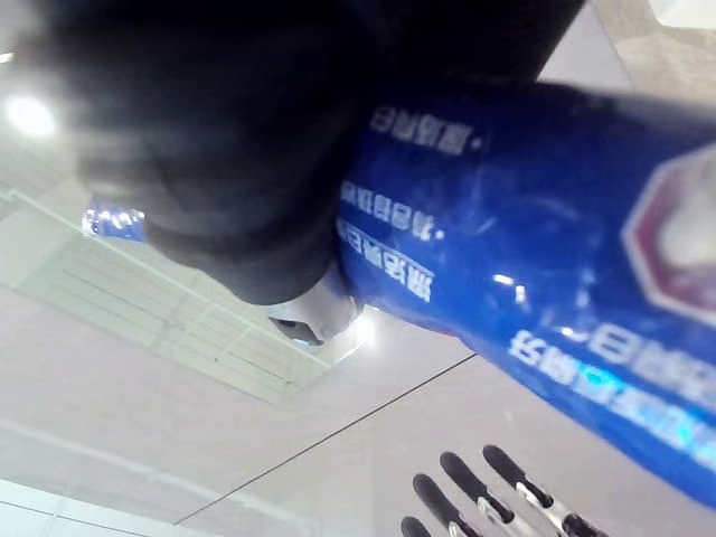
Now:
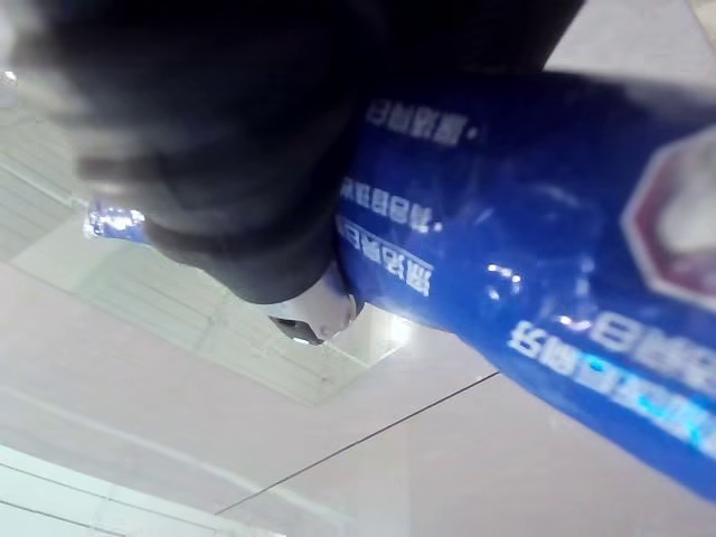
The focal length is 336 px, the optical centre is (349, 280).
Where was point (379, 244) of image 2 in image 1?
moved
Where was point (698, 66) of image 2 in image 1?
hidden
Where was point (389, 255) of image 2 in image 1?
moved
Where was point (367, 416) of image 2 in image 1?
[331, 415]
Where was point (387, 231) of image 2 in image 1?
moved
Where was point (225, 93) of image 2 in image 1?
on the gripper
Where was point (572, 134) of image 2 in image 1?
on the gripper
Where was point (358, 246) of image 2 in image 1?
moved
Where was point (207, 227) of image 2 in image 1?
on the gripper
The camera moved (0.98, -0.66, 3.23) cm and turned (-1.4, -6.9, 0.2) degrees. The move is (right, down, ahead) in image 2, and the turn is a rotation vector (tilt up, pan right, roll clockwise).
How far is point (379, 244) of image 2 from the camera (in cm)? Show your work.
Match in image 1: it moved, so can't triangulate
Estimated depth ~ 7.4 cm
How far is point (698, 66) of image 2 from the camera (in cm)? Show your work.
Match in image 1: hidden, so can't triangulate
Estimated depth ~ 25.1 cm
